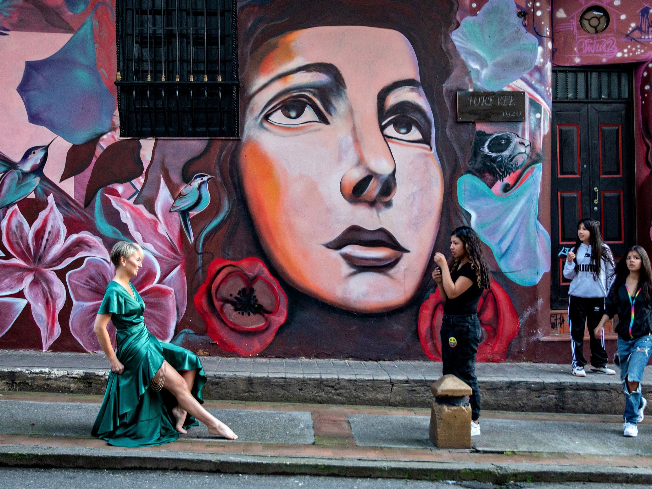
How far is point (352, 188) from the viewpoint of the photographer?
8404mm

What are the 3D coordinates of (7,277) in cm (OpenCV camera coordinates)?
(-385, 40, 835)

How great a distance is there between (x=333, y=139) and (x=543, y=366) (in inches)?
149

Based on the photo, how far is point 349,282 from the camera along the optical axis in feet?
27.6

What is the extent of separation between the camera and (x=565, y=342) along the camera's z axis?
27.7 feet

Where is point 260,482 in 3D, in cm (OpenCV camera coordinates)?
(-48, 174, 498)

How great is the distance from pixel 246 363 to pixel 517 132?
4.37 meters

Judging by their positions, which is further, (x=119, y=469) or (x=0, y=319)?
(x=0, y=319)

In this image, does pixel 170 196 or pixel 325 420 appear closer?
pixel 325 420

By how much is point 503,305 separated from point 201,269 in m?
3.78

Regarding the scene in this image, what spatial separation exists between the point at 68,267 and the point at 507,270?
17.8 ft

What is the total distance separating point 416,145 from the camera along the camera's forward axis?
8.46m

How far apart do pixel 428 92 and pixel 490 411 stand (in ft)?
12.9

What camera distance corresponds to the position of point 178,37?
8493mm

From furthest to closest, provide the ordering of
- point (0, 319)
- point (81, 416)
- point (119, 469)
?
point (0, 319) > point (81, 416) > point (119, 469)

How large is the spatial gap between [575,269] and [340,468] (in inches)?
165

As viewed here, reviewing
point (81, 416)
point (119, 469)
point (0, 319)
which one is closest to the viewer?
point (119, 469)

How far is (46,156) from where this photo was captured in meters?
8.35

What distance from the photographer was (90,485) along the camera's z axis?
4.76 m

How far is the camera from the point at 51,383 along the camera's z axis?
7.18 metres

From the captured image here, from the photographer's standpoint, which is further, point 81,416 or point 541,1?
point 541,1

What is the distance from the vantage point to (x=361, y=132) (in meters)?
8.41

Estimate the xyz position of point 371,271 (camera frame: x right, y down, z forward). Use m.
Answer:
(0.56, 0.34, 8.42)
